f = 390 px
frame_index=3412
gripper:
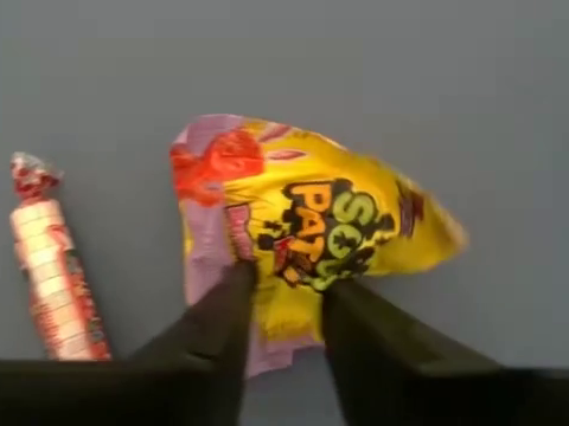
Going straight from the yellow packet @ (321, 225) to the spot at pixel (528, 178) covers 6.9 centimetres.
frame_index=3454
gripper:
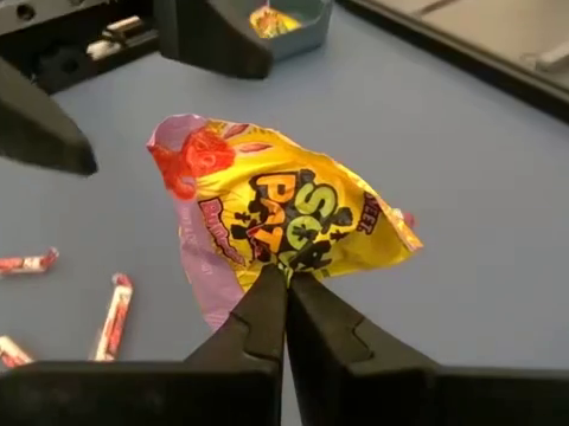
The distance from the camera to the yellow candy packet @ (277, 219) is 11.0 centimetres.
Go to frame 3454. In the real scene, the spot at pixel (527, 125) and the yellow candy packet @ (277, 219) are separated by 32.4 centimetres, point to point.
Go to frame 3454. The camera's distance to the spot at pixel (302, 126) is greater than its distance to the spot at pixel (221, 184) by 25.8 centimetres.
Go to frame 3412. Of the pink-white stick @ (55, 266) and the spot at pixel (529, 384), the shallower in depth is the spot at pixel (529, 384).
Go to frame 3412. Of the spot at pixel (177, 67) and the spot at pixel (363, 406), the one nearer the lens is the spot at pixel (363, 406).
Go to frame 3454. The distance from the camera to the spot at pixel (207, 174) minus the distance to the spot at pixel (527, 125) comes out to -23.4 centimetres.
